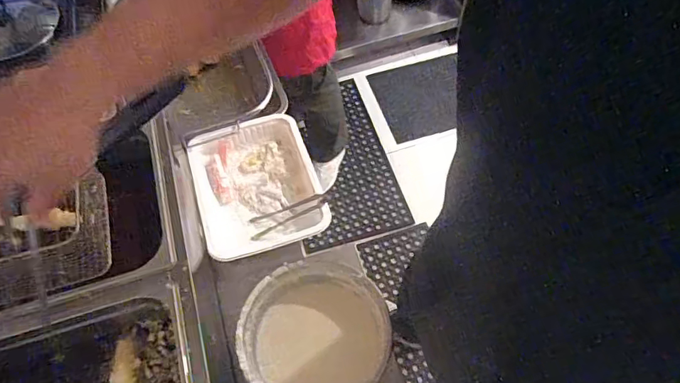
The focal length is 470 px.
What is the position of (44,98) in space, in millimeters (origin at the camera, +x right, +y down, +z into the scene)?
(-453, -142, 722)

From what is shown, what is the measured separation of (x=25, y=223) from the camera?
63.0cm

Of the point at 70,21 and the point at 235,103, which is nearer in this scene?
the point at 235,103

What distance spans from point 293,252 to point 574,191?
19.47 inches

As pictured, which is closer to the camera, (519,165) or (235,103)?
(519,165)

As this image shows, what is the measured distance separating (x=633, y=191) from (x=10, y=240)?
71.1cm

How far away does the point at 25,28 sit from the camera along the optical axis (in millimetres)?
1064

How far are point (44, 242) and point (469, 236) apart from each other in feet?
1.747

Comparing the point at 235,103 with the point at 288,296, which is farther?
the point at 235,103

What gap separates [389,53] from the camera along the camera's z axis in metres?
2.231

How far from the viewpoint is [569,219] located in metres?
0.408

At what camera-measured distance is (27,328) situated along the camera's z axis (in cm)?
55.2

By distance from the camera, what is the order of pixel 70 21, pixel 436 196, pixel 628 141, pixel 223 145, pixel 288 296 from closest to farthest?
1. pixel 628 141
2. pixel 288 296
3. pixel 223 145
4. pixel 70 21
5. pixel 436 196

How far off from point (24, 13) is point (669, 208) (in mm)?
1258

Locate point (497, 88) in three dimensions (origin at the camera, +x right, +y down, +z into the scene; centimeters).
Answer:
(13.1, -8.5, 39.2)

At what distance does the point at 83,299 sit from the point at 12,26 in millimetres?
799

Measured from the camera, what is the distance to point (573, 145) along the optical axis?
39.1 cm

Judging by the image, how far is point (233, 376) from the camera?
66.7cm

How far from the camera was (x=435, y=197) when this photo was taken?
1.943 m

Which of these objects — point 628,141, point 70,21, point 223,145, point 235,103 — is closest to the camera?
point 628,141

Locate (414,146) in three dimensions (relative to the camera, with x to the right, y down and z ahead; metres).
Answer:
(0.318, -0.190, 2.000)

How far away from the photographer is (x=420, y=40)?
7.398 ft

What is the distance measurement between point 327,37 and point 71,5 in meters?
0.614
